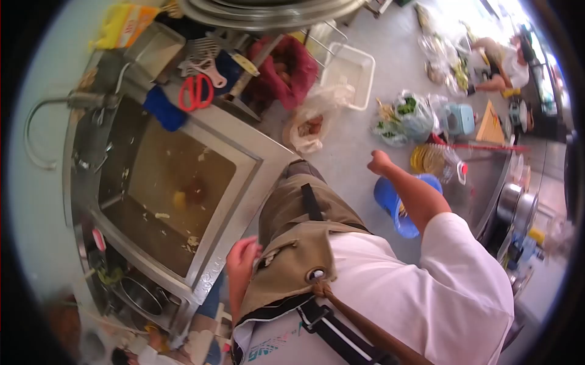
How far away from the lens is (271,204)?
714 millimetres

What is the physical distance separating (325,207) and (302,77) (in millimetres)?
706

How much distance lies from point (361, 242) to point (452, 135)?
1674 millimetres

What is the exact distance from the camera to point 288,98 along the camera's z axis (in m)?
0.89

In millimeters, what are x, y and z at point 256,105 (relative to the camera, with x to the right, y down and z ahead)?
(-244, -475, 1150)

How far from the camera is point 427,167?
119.8 centimetres

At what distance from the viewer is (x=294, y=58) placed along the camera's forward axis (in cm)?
85.6

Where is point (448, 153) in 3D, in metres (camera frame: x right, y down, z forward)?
(1.092, -0.172, 0.978)

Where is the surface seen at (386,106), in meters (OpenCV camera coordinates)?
(0.655, -0.502, 1.138)

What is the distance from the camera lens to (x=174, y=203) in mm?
630

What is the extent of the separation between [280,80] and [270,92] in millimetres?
199

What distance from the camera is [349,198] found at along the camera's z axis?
134.9 cm

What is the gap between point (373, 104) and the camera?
48.81 inches

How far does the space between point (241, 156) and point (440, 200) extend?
0.46 m

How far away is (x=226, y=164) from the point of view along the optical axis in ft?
1.98

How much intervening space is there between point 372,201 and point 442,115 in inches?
40.64

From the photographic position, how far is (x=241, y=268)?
0.34 meters
